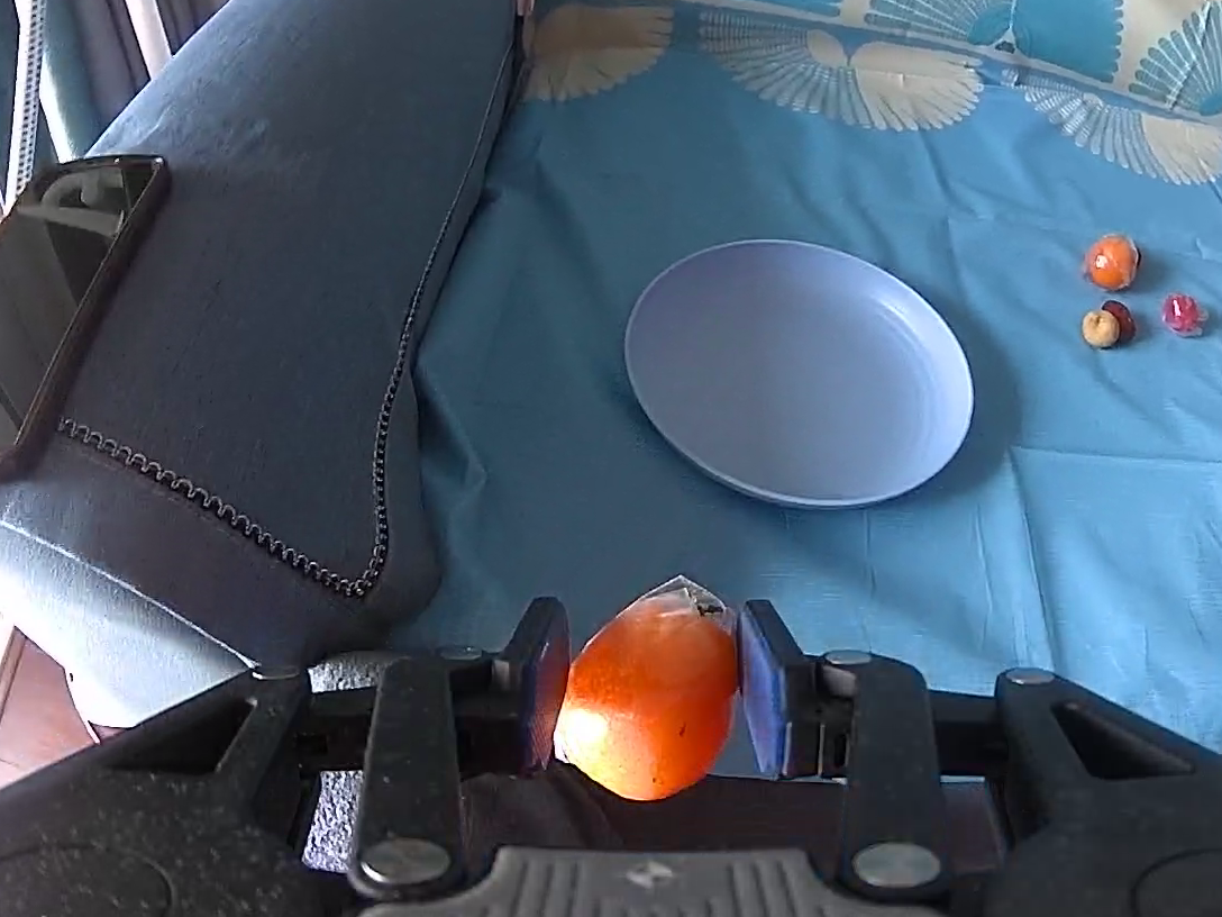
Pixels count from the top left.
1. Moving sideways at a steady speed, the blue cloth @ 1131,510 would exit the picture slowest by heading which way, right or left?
left
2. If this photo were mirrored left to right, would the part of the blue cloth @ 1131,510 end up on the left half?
yes
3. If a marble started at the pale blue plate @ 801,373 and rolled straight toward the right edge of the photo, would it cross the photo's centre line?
no
